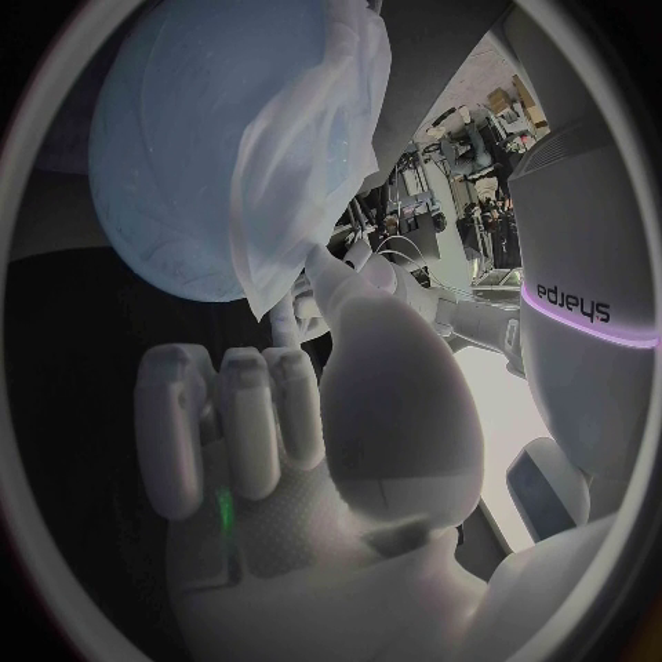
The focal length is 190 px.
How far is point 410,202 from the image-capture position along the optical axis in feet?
3.67

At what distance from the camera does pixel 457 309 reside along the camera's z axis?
430 mm

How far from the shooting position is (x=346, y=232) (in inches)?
60.94

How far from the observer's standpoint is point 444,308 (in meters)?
0.45

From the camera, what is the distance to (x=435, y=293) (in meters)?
0.46

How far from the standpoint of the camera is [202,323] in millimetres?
746

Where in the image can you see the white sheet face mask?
[313,138]

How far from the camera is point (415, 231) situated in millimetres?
1265
